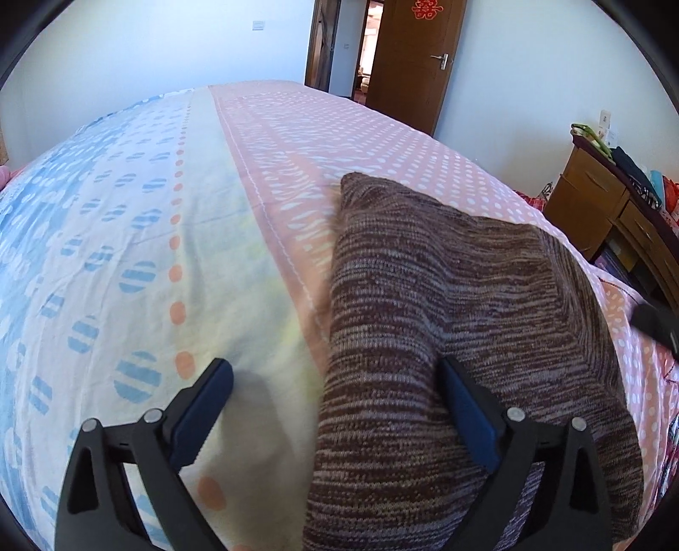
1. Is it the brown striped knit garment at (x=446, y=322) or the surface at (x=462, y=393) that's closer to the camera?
surface at (x=462, y=393)
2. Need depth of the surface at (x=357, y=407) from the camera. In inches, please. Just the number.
3
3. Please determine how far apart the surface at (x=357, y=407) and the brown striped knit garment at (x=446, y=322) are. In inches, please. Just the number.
2
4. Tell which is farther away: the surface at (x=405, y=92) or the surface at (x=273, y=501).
surface at (x=405, y=92)
